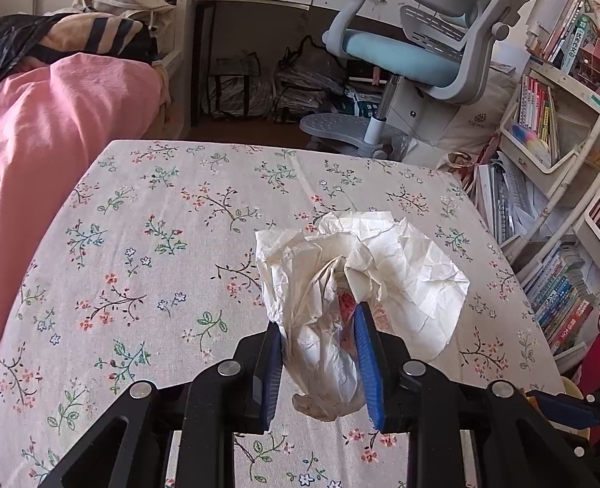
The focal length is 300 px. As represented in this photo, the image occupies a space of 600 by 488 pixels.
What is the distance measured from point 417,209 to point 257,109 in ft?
3.81

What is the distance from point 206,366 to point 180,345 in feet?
0.08

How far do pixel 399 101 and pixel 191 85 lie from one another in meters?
0.88

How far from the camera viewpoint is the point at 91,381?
0.487 feet

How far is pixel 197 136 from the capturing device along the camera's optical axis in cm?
116.4

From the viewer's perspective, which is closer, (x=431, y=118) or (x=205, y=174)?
(x=205, y=174)

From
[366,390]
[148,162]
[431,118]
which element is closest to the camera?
[366,390]

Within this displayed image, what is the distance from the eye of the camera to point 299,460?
14.7cm

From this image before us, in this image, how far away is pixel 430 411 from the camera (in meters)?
0.06

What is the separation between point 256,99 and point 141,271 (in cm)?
123.2

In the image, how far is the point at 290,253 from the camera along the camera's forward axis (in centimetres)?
11.4

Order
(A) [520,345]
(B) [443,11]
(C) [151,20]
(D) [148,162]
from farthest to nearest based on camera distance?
(C) [151,20], (B) [443,11], (D) [148,162], (A) [520,345]

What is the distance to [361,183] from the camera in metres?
0.34

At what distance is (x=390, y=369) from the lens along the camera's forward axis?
0.262 feet

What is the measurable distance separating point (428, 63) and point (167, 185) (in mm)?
613

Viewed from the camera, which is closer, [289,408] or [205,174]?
[289,408]

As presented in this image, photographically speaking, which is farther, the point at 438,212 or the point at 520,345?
the point at 438,212

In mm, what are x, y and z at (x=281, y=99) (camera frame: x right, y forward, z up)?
(-92, 1262, 663)

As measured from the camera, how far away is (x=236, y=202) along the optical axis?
11.27 inches

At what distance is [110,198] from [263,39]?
4.706 ft

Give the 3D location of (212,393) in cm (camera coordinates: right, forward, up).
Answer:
(-2.4, 6.9, -3.9)

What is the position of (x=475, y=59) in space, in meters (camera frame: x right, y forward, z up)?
(0.385, 0.484, 0.413)

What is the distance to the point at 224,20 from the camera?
1.17 meters
